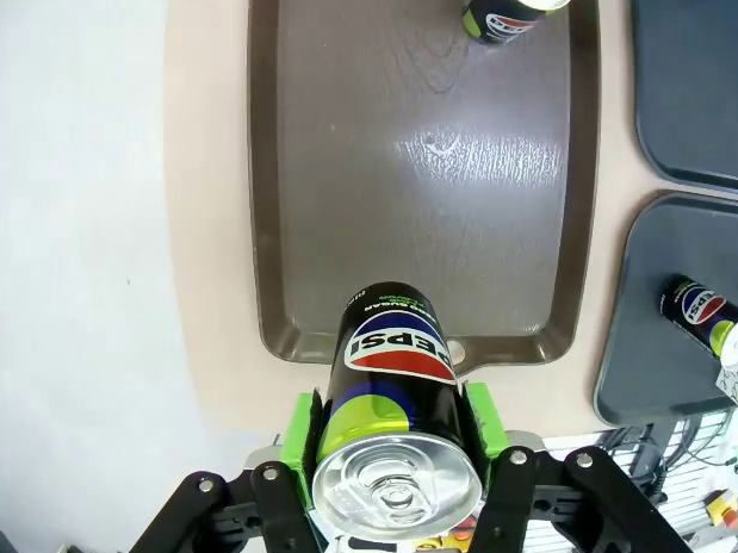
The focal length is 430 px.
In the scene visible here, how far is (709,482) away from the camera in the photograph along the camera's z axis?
2.157 ft

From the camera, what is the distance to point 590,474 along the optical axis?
0.090 metres

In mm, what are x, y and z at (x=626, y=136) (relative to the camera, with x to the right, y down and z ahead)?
(232, -127, 329)

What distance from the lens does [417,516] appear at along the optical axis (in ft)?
0.358

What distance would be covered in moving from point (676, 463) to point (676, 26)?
0.760 metres

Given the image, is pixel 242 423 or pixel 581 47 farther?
pixel 242 423

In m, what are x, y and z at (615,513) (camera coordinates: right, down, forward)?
(0.056, 0.053, 0.076)

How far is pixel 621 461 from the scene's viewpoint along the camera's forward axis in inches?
24.49

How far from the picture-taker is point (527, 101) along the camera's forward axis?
0.324 meters

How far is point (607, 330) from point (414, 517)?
36.1 cm

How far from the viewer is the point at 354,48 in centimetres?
31.6

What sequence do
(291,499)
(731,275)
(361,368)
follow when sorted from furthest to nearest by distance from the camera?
(731,275) → (361,368) → (291,499)

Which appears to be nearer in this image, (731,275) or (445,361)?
(445,361)

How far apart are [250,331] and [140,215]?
173 millimetres

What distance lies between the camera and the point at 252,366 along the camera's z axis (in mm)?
418

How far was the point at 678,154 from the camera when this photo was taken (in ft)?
1.076

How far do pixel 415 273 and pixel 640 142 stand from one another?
0.242 m
